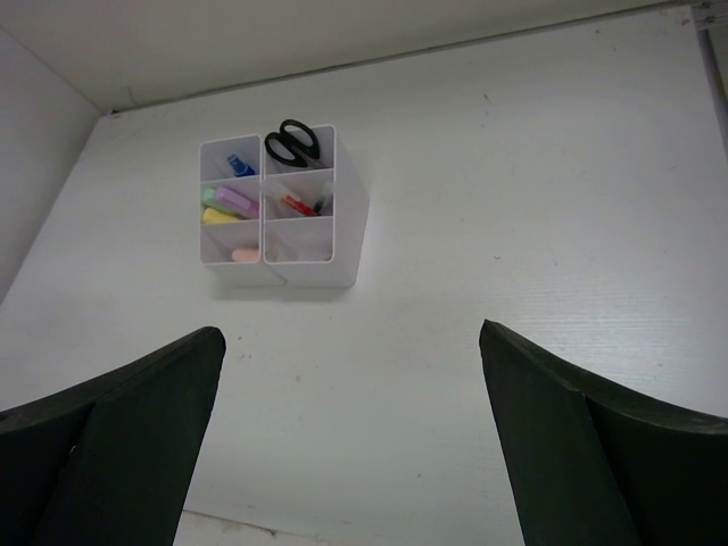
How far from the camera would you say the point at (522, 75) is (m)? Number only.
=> 0.63
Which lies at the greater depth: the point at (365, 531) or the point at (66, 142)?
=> point at (66, 142)
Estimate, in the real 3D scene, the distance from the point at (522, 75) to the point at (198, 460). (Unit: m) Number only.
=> 0.66
